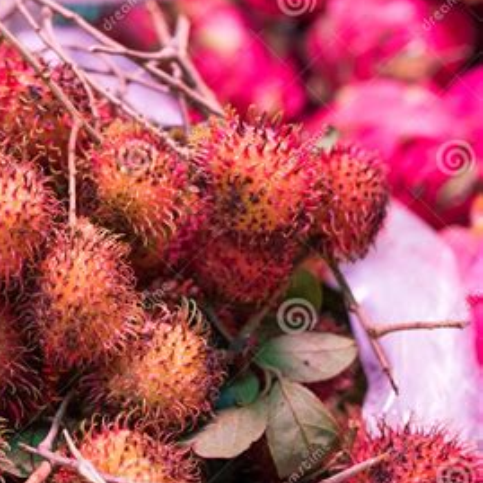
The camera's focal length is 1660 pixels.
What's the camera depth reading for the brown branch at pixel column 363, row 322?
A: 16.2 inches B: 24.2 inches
B
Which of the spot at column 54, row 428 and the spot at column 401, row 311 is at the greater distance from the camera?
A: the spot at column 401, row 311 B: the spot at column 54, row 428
A
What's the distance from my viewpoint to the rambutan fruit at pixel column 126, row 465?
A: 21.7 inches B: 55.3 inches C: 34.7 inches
A
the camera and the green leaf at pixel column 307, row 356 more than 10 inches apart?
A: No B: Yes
B
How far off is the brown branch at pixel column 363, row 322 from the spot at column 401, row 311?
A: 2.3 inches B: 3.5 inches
B
